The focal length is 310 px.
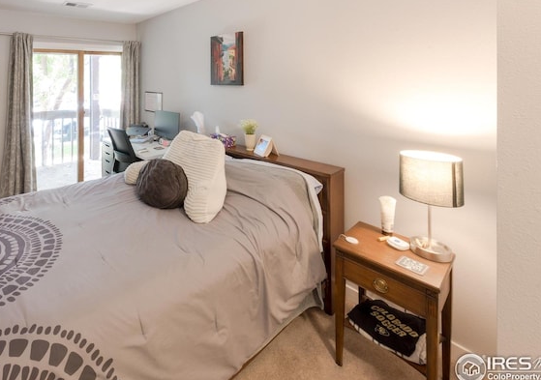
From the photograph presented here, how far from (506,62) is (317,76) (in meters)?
1.83

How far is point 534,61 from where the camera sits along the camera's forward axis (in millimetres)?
571

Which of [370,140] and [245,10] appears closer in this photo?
[370,140]

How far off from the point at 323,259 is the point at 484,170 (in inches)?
42.5

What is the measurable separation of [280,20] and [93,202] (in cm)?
194

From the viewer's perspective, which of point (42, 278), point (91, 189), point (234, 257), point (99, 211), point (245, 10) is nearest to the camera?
point (42, 278)

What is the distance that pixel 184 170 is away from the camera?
203 centimetres

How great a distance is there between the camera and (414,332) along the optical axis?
1647 mm

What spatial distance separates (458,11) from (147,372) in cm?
219

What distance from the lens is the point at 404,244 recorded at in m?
1.72

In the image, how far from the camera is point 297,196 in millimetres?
2033

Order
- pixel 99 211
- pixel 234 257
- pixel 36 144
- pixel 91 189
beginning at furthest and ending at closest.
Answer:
1. pixel 36 144
2. pixel 91 189
3. pixel 99 211
4. pixel 234 257

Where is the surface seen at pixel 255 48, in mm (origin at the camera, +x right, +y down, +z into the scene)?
(-127, -1221, 2739)

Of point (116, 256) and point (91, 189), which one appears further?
point (91, 189)

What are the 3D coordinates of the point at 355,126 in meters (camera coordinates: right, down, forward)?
(0.58, -0.43, 2.15)

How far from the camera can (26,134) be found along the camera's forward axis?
3.83m

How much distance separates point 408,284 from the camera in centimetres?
146

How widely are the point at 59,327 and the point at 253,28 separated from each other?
2597 millimetres

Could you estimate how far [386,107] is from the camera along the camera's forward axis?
1.97 metres

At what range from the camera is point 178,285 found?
50.6 inches

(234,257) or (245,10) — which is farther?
(245,10)

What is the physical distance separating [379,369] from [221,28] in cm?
311

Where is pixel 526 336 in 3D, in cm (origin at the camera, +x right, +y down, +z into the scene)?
(49, 28, 61)
